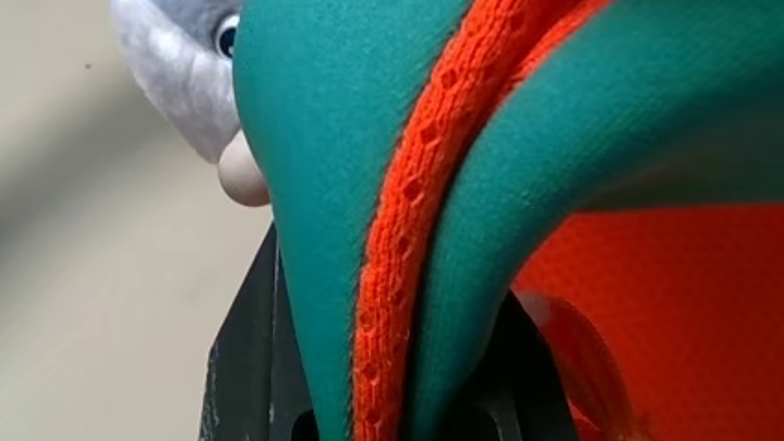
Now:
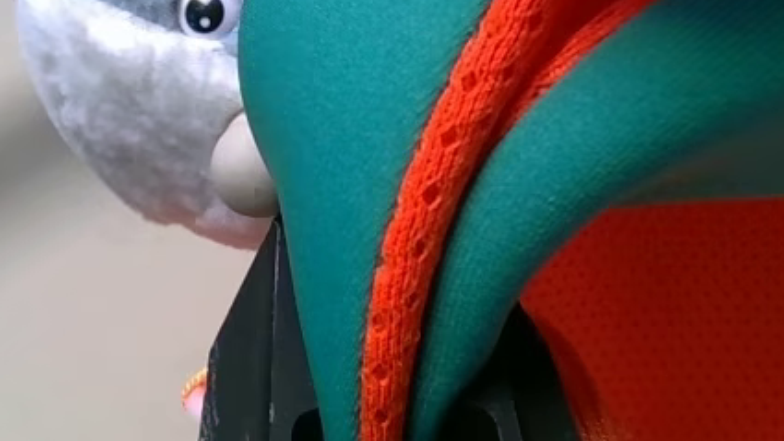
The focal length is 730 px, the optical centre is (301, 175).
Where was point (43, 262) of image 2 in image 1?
[120, 316]
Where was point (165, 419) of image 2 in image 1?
out of view
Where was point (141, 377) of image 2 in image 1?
hidden
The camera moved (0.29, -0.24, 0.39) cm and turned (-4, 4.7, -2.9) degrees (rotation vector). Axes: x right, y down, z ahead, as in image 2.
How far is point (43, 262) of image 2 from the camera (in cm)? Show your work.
Match in image 1: (120, 316)
Lens distortion: small
Corrected for the turn = (120, 316) rotated by (4, -4.7, 2.9) degrees = (52, 256)
Parallax in x = 52 - 43 = 9 px, too small to triangulate
Depth by eye ≈ 31.8 cm
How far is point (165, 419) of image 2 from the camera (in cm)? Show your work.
Match in image 1: out of view, so can't triangulate
Depth by eye ≈ 26.2 cm
